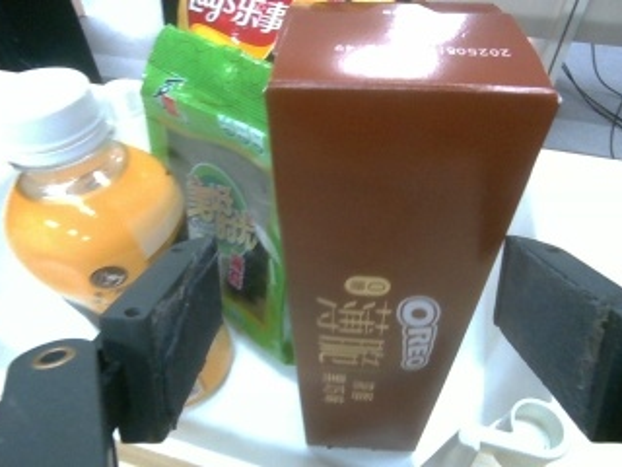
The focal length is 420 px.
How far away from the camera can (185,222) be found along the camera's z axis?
16.5 centimetres

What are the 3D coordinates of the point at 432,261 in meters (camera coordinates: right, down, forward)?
(0.031, 0.007, 0.106)

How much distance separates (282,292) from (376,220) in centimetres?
11.3

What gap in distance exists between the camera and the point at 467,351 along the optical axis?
0.794 feet

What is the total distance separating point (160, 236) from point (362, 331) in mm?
77

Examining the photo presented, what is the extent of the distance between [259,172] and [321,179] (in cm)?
9.0

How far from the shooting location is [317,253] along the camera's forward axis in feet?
0.35

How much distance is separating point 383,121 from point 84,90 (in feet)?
0.31

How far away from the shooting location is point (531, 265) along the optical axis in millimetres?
84

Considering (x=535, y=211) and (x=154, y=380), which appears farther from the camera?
(x=535, y=211)

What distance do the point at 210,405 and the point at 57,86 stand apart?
0.17m

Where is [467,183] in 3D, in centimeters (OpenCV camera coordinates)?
(3.3, -1.1, 8.9)

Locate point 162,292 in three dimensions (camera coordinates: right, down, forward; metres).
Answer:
(-0.025, 0.010, 0.072)

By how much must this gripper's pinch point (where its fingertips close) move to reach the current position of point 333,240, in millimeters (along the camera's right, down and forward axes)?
(-6, -5, -8)

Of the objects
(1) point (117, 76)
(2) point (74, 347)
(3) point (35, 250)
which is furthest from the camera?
(1) point (117, 76)

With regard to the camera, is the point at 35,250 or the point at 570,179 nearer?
the point at 35,250

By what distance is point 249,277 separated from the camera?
218mm

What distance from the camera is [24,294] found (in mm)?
263

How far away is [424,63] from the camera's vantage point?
0.267 feet

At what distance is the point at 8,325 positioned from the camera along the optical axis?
0.808ft

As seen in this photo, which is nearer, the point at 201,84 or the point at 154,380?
the point at 154,380

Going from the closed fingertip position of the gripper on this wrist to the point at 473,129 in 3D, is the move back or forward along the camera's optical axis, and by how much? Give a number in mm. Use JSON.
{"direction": "back", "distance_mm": 32}

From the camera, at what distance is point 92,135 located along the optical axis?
13.0 cm

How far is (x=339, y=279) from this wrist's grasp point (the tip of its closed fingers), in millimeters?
7

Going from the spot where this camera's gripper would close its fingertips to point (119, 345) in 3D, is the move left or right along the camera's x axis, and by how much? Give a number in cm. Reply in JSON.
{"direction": "left", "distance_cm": 4.1}

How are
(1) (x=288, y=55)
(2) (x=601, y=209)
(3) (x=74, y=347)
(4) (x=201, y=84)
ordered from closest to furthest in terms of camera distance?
(3) (x=74, y=347) < (1) (x=288, y=55) < (4) (x=201, y=84) < (2) (x=601, y=209)

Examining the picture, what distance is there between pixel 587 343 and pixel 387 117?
53 mm
